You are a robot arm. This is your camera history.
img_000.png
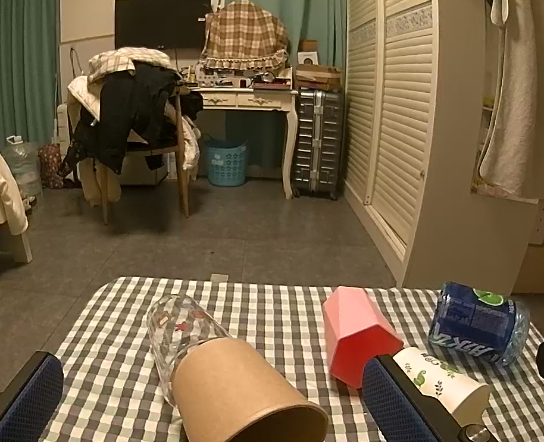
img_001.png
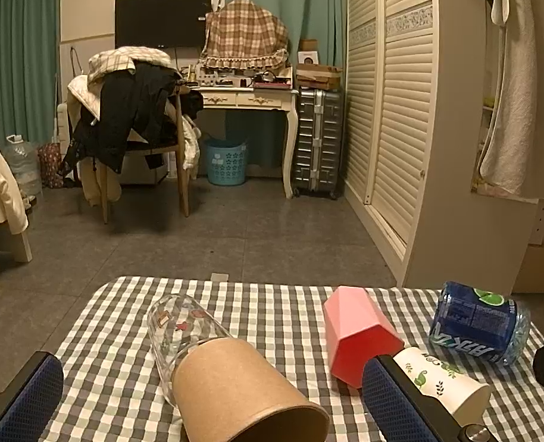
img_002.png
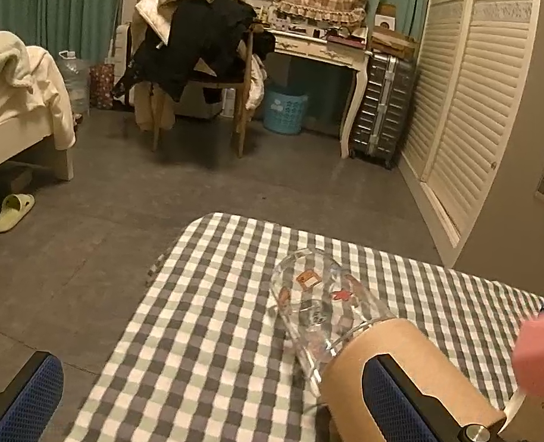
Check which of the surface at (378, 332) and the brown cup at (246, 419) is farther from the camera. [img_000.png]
That's the surface at (378, 332).
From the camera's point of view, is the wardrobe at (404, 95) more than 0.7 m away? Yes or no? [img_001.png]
yes
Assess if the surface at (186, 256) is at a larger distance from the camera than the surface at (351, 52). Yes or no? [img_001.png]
no
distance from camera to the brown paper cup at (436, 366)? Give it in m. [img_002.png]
That's 0.17 m.
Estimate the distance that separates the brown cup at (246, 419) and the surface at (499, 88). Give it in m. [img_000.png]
They're about 1.41 m apart.
